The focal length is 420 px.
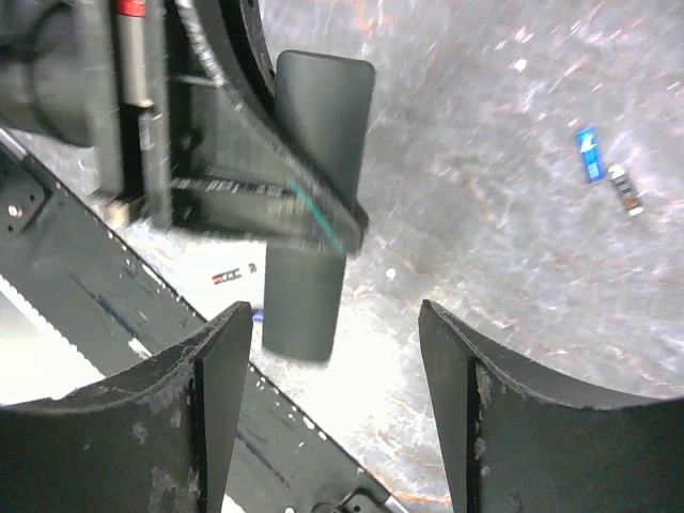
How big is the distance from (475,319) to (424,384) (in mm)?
73

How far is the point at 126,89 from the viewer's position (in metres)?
0.152

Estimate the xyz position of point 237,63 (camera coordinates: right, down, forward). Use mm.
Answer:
(-39, -74, 160)

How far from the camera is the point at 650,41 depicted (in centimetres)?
32.7

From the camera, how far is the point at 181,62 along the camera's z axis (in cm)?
15.2

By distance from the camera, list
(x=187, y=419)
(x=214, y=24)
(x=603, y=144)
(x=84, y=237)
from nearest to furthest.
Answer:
(x=187, y=419) → (x=214, y=24) → (x=603, y=144) → (x=84, y=237)

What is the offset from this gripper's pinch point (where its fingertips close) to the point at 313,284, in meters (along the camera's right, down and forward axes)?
(-0.010, -0.005, 0.050)

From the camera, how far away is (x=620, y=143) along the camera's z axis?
334 mm

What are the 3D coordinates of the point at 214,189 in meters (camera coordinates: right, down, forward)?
(-0.053, -0.029, 0.177)

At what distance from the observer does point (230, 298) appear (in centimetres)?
39.2

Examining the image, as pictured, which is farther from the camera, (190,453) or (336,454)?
(336,454)

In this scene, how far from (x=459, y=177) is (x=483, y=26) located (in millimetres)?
127

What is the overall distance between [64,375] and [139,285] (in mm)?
126

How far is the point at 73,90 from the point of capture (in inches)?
6.23

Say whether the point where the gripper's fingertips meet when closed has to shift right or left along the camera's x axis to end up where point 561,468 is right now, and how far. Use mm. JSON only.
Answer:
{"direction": "right", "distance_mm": 34}

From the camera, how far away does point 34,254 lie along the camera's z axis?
418mm

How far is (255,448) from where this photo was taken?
39.4 cm

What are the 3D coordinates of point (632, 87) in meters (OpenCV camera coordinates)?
(0.233, -0.136, 0.330)

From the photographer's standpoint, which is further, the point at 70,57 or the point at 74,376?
the point at 74,376

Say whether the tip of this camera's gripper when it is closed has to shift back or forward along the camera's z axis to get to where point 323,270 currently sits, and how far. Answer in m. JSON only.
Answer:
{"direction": "forward", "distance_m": 0.047}

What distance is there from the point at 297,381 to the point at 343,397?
0.045 meters

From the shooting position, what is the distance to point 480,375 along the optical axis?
0.088 meters

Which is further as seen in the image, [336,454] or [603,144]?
[336,454]

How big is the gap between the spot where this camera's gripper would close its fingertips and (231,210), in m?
0.067

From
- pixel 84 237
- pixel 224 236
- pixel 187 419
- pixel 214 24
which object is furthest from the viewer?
pixel 84 237

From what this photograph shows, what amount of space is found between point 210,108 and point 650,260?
0.353m

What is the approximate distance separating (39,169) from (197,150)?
34.8 cm
